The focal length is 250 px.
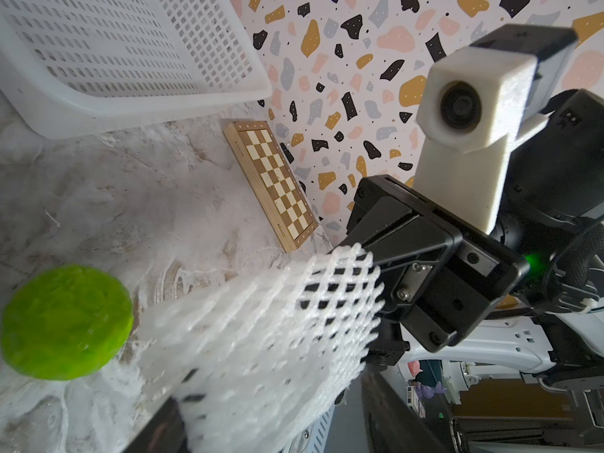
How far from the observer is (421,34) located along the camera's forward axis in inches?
20.52

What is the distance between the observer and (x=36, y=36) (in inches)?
9.50

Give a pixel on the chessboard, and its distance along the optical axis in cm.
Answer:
[273, 184], 46.7 cm

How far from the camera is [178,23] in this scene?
40.7cm

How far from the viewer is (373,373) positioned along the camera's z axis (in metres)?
0.087

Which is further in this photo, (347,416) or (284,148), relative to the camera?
(284,148)

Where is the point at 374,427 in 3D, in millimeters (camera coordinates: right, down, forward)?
(22, 59, 78)

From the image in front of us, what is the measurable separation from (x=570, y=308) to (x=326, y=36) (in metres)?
0.589

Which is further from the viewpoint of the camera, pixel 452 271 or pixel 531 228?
pixel 531 228

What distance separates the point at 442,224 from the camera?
0.470ft

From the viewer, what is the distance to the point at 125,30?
0.338 m

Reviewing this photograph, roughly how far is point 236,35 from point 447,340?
1.537 ft

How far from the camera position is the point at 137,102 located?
196 millimetres

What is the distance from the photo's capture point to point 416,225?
5.66 inches

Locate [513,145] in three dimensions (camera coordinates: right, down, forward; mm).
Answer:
(92, -33, 119)

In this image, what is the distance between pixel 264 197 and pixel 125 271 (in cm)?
25.7

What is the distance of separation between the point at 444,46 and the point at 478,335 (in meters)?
0.491

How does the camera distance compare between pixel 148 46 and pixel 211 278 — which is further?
pixel 148 46
